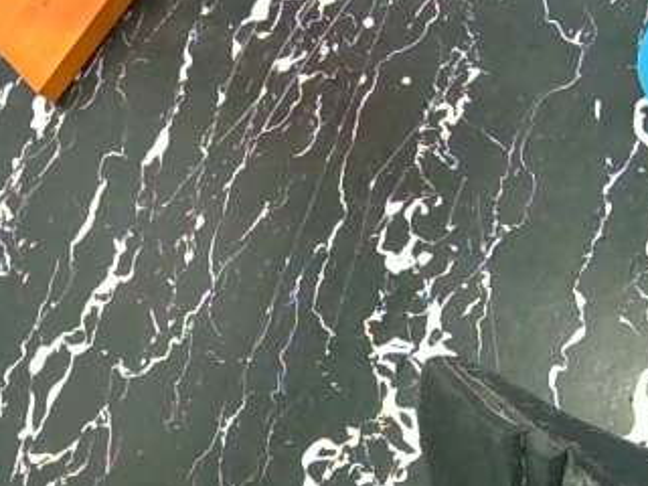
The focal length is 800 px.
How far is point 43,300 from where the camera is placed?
523 mm

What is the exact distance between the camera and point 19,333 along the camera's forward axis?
0.525 meters

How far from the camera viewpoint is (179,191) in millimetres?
500

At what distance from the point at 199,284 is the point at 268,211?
6.0cm

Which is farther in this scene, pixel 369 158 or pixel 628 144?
pixel 369 158

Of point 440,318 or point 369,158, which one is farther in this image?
point 369,158

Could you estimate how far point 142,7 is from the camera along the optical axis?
0.565m

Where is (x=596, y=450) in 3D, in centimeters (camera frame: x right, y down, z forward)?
(3.3, 2.5, 9.9)

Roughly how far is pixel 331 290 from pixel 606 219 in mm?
139

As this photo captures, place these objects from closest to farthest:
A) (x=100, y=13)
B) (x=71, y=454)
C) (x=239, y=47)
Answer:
(x=71, y=454) → (x=239, y=47) → (x=100, y=13)

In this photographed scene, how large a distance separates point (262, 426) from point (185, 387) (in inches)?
2.24

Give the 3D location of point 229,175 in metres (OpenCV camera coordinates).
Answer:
(-0.058, -0.041, 0.485)

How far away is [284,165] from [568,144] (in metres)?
0.156

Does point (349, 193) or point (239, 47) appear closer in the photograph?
point (349, 193)

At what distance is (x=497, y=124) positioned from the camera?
1.378ft

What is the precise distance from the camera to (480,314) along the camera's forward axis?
0.393 metres

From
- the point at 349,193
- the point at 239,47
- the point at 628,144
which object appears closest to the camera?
the point at 628,144

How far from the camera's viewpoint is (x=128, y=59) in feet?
1.821

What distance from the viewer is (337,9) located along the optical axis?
0.487 meters

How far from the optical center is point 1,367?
1.720 feet

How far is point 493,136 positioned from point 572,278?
0.084 meters

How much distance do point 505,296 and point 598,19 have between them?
14.5 cm

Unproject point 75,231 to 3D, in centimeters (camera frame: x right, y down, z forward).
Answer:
(-17.0, -0.8, 53.0)
